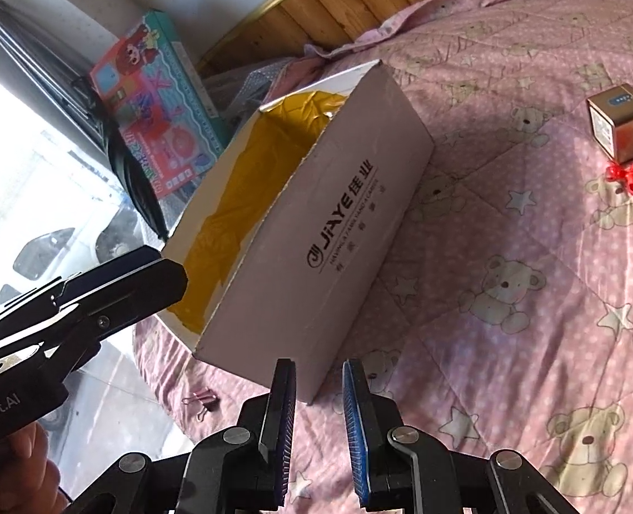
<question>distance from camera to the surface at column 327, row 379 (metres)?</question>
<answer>0.281 m</answer>
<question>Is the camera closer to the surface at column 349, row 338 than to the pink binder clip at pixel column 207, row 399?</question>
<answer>yes</answer>
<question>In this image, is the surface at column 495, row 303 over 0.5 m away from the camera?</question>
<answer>no</answer>
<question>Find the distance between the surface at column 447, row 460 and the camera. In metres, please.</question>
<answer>0.064 m</answer>
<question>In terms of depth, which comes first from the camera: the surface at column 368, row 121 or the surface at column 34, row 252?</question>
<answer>the surface at column 368, row 121</answer>
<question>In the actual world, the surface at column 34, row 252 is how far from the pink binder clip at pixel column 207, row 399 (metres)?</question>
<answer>4.937 m</answer>
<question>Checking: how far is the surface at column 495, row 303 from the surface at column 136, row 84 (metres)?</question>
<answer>0.956 m</answer>
